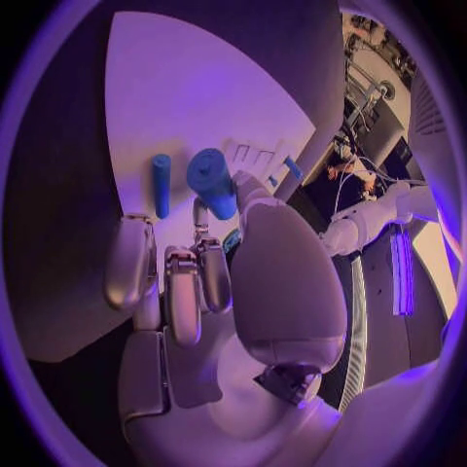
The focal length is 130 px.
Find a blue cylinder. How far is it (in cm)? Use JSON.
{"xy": [161, 162], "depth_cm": 8.0}
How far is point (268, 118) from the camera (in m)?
0.132
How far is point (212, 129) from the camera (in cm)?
10.2
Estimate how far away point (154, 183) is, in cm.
8.8
